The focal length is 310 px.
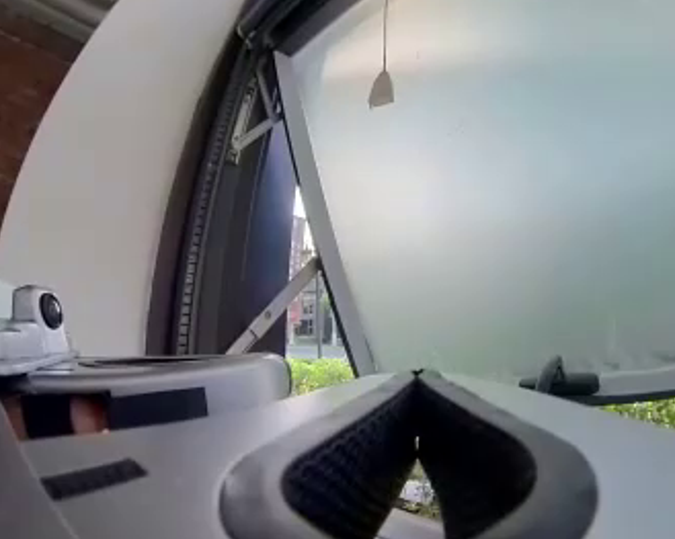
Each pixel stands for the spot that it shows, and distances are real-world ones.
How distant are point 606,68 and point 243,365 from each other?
18.75 inches

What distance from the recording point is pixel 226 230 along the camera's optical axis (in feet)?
1.71

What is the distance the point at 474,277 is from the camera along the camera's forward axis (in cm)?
44.7

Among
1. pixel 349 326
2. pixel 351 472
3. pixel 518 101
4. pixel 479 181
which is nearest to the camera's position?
pixel 351 472

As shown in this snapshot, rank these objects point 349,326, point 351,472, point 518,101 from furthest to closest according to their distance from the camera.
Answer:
point 349,326 → point 518,101 → point 351,472

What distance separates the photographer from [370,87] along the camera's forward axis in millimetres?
496

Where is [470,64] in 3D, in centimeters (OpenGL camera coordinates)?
(18.5, 30.4, -36.5)

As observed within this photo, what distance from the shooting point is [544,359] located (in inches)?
15.33

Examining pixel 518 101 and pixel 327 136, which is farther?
pixel 327 136

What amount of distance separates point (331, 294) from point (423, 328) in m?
0.20

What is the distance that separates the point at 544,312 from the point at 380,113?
42.4cm

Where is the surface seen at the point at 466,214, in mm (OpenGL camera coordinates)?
(192, 81, -432)

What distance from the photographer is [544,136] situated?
0.32 meters

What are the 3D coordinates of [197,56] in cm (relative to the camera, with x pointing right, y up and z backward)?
(-31.6, 42.3, -55.8)

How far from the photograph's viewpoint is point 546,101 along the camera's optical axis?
1.006ft

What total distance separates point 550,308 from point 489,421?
1.292 feet

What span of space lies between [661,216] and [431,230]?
337mm

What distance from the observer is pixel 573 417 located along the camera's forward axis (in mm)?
66

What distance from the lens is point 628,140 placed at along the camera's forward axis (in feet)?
0.81

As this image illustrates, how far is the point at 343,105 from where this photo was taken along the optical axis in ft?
1.79

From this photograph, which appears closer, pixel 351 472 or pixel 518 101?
pixel 351 472

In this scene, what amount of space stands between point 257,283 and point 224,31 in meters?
0.57

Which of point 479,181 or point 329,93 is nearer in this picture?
point 479,181
